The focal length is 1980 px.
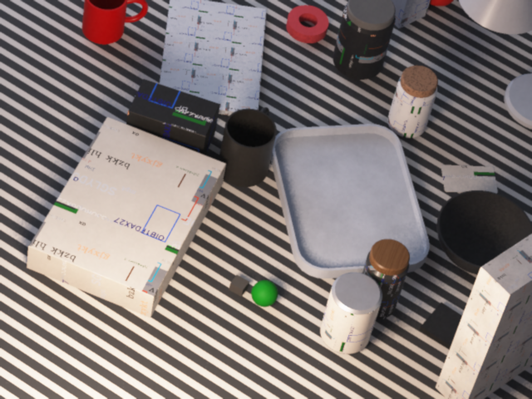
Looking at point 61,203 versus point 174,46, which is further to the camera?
point 174,46

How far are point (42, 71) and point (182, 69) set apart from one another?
0.22 m

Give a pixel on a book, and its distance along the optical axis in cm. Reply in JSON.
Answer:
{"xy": [214, 52], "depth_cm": 322.7}

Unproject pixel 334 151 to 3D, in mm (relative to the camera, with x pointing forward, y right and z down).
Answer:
(3141, 109, -76)

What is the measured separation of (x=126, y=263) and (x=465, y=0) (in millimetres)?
696

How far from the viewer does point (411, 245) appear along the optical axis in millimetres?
3045

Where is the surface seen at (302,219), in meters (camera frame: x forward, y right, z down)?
(3.048, 0.057, 0.030)

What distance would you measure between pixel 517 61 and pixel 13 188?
0.89 meters

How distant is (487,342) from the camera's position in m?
2.73

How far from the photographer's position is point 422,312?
297.4 centimetres

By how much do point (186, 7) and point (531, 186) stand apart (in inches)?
25.21

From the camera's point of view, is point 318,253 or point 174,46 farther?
point 174,46

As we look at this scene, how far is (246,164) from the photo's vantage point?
3.03 meters

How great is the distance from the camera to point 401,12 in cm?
330.4

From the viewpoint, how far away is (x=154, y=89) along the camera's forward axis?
3.07 m

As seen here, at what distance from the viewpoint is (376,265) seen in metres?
2.86

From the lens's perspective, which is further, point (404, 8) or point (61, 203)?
point (404, 8)

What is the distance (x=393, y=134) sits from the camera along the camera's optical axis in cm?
315.7

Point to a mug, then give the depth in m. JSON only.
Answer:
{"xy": [248, 146], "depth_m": 3.002}
